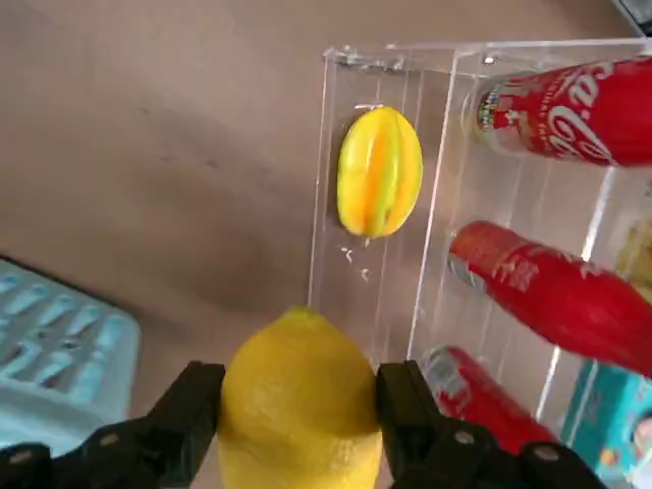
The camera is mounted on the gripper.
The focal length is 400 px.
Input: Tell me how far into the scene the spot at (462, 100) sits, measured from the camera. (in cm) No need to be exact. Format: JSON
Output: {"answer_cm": 36}
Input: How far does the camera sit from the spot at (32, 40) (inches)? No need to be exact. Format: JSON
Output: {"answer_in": 11}
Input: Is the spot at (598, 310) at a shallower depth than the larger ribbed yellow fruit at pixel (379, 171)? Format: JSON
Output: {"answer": true}
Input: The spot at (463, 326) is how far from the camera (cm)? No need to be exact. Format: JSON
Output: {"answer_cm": 44}
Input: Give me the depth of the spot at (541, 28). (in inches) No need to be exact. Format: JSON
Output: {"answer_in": 14}
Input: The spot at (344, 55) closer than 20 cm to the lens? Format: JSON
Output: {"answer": false}
